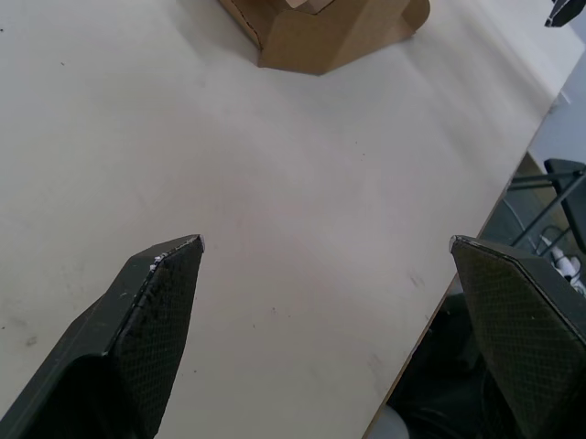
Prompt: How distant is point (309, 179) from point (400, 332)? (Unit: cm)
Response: That's roughly 9.1 centimetres.

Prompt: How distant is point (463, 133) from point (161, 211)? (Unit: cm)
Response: That's roughly 25.4 centimetres.

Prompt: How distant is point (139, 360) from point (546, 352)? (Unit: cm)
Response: That's roughly 7.2 centimetres.

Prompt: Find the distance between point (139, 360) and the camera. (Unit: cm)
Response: The depth is 6.3 centimetres.

